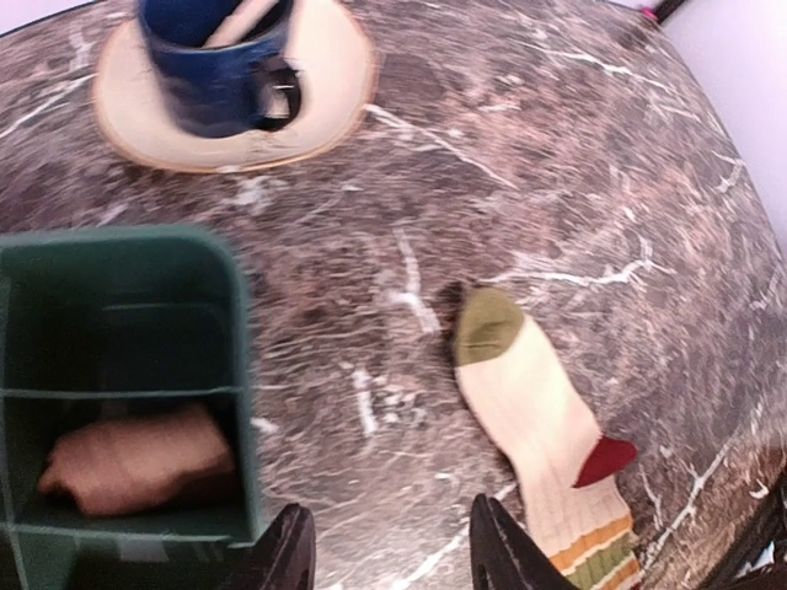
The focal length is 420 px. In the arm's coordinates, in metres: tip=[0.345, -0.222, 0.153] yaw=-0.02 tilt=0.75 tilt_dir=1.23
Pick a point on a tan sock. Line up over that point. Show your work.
Tan sock: at (518, 390)
Where the gripper would land: (315, 460)
Error right in the image ≈ 0.129 m
Error up in the image ≈ 0.039 m
Image right, in the arm's axes = (cos(yaw), sin(yaw)) = (cos(-0.02), sin(-0.02)) = (1.000, -0.020)
Image up, in the arm's axes = (-sin(yaw), cos(yaw)) = (0.020, 1.000)
Move = error right * image right + error up * image up = 0.129 * (1.000, -0.020) + 0.039 * (0.020, 1.000) = (0.130, 0.036) m
New position = tip + move = (0.345, -0.222) + (0.130, 0.036) = (0.475, -0.186) m
Length of the move = sqrt(0.130^2 + 0.036^2) = 0.135 m
Lined up already (within 0.02 m)? 0.135 >= 0.02, so no
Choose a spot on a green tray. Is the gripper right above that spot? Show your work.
Green tray: at (124, 318)
Where the gripper would land: (315, 460)
Error right in the image ≈ -0.113 m
Error up in the image ≈ 0.073 m
Image right, in the arm's axes = (cos(yaw), sin(yaw)) = (cos(-0.02), sin(-0.02)) = (1.000, -0.020)
Image up, in the arm's axes = (-sin(yaw), cos(yaw)) = (0.020, 1.000)
Move = error right * image right + error up * image up = -0.113 * (1.000, -0.020) + 0.073 * (0.020, 1.000) = (-0.112, 0.075) m
New position = tip + move = (0.345, -0.222) + (-0.112, 0.075) = (0.233, -0.147) m
Length of the move = sqrt((-0.112)^2 + 0.075^2) = 0.135 m
Lined up (within 0.02 m)? 0.135 >= 0.02, so no
